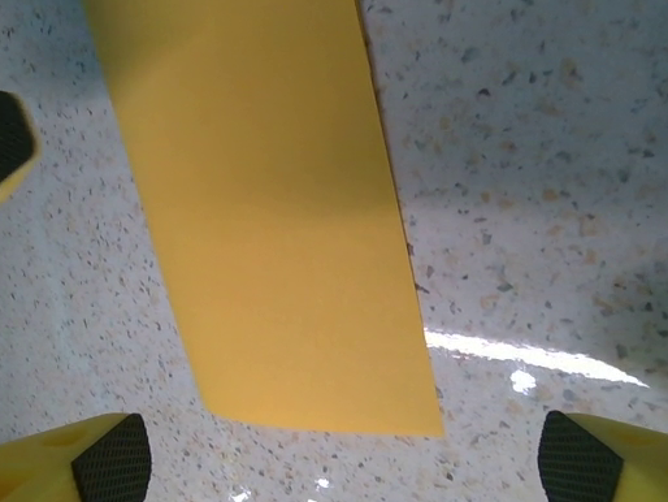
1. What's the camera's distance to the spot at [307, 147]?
Around 134 mm.
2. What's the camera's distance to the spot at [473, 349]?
Around 123 mm.
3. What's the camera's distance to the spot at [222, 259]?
Around 167 mm.
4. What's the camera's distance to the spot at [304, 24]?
Around 124 mm.
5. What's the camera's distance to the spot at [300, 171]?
Around 138 mm.
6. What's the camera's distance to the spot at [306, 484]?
Around 176 mm.
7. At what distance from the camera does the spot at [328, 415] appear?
Around 160 mm.
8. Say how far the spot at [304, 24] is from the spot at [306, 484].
Around 146 mm.
